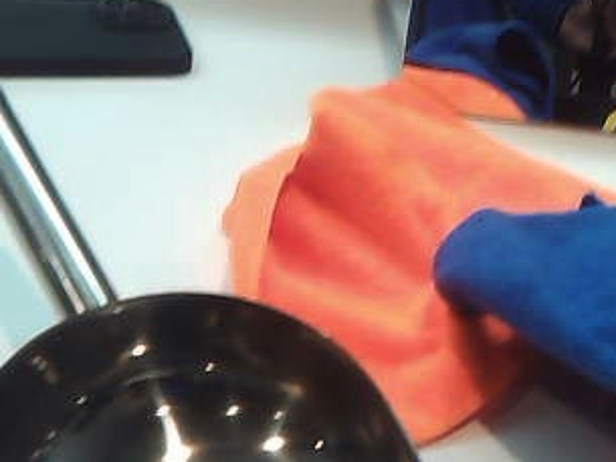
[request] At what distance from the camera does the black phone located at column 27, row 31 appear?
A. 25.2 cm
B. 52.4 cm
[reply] B
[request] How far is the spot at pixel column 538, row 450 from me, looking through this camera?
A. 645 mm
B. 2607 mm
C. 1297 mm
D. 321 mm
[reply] D
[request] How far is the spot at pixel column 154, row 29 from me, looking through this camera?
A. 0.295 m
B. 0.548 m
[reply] B
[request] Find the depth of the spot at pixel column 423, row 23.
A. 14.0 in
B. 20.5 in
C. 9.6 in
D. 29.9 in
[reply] B
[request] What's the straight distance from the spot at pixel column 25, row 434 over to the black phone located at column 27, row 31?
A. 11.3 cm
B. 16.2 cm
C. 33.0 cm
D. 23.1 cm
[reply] C
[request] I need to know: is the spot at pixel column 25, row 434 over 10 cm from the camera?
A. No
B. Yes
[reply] B
